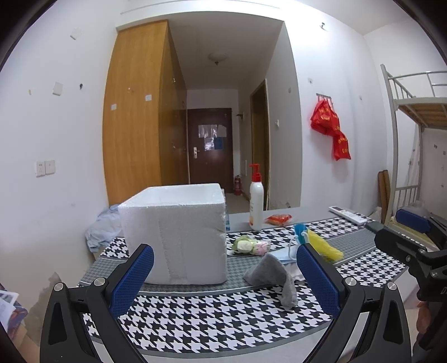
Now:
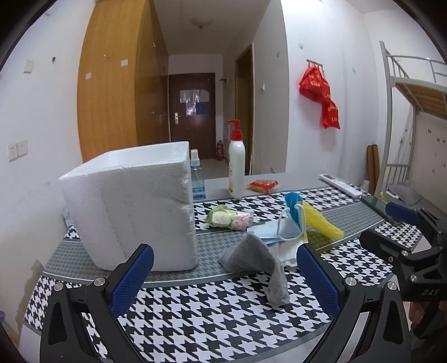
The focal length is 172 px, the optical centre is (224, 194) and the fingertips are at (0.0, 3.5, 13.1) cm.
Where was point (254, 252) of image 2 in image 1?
[271, 268]
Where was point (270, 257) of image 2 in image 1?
[283, 271]
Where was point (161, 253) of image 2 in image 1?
[199, 270]
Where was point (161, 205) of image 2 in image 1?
[206, 233]
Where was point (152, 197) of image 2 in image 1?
[200, 227]
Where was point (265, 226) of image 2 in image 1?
[280, 251]
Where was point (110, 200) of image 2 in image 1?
[166, 228]
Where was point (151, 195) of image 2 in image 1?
[200, 226]
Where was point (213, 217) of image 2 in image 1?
[238, 245]
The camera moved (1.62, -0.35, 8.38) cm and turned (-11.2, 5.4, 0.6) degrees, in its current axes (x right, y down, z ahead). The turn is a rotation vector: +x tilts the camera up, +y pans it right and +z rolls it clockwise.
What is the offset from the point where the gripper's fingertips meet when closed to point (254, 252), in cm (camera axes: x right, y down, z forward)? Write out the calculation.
Match in image 1: (271, 268)
Lens distortion: too large to triangulate
Depth: about 20.0 cm
Right of the camera: about 3.7 cm
Down from the camera: about 7.1 cm
From the fingertips = (right, down, depth) - fingertips = (3.7, 7.1, 20.0) - (0.0, 3.5, 13.1) = (3.7, 3.6, 6.9) cm
Would the fingertips close on that exact spot? no
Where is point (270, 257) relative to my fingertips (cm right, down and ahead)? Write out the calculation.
Match in image 1: (283, 271)
Lens distortion: too large to triangulate
Depth: about 19.1 cm
Right of the camera: about 5.4 cm
Down from the camera: about 7.5 cm
From the fingertips = (right, down, depth) - fingertips = (5.4, 7.5, 19.1) - (0.0, 3.5, 13.1) = (5.4, 4.0, 6.0) cm
Would the fingertips close on that exact spot? no
